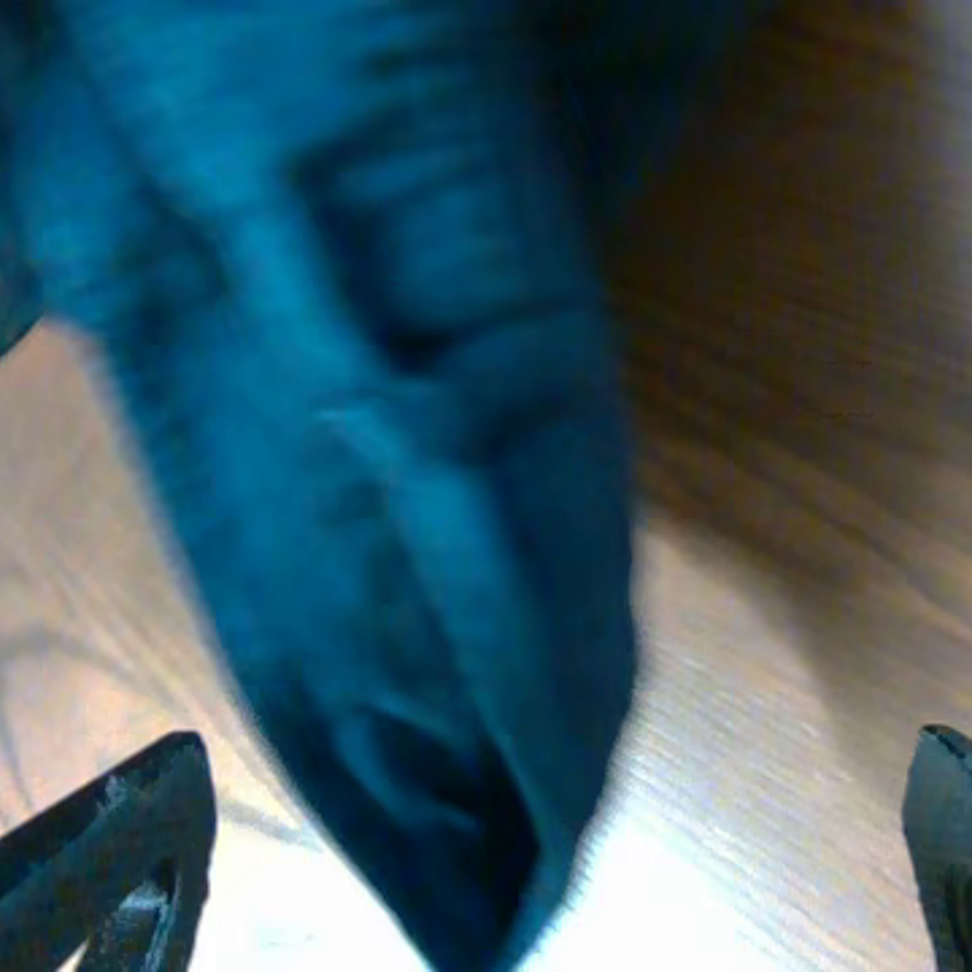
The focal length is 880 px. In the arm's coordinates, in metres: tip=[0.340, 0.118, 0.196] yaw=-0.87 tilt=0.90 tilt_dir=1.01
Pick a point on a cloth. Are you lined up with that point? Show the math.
Cloth: at (295, 187)
Going straight down, the gripper lands at: (794, 849)
Offset right in the image ≈ -0.035 m
Offset up in the image ≈ 0.084 m
Image right, in the arm's axes = (cos(yaw), sin(yaw)) = (cos(-0.87), sin(-0.87)) = (0.645, -0.764)
Image up, in the arm's axes = (-sin(yaw), cos(yaw)) = (0.764, 0.645)
Move = offset right · image right + offset up · image up = -0.035 · (0.645, -0.764) + 0.084 · (0.764, 0.645) = (0.042, 0.081) m
New position = tip + move = (0.340, 0.118) + (0.042, 0.081) = (0.382, 0.199) m
Length of the move = √(0.042² + 0.081²) = 0.091 m
Lined up (within 0.02 m)? 0.091 ≥ 0.02, so no
